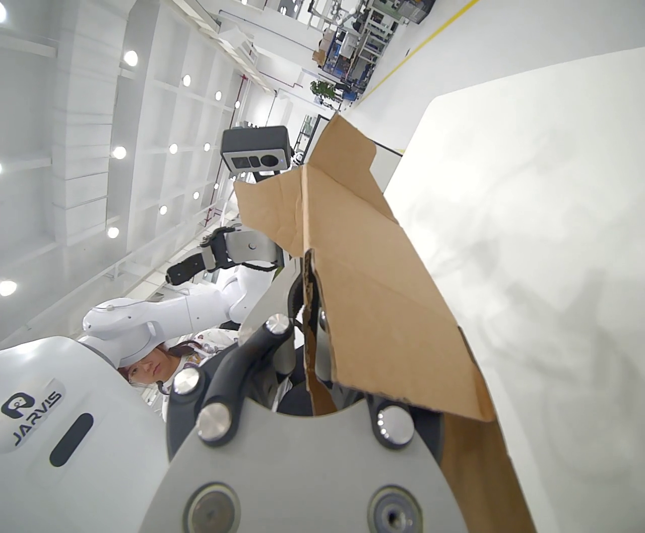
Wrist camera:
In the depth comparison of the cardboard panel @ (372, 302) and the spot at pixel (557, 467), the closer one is the cardboard panel @ (372, 302).
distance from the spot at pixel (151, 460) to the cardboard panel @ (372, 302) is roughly 48 cm
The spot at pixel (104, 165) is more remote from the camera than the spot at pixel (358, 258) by 378 cm.
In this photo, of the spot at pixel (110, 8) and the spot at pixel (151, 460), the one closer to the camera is the spot at pixel (151, 460).
